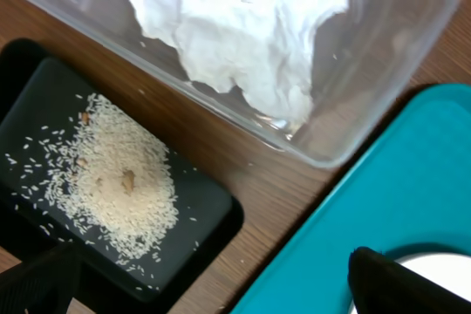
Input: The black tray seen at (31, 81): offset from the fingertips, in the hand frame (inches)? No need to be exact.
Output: Estimate: 7in to the left, 1in up and 9in forward.
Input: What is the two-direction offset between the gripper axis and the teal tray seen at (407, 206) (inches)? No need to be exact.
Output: The in-plane displacement from the gripper axis to the teal tray seen at (407, 206) amounts to 8in to the right and 4in down.
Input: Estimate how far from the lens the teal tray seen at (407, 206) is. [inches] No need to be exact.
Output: 12in, roughly.
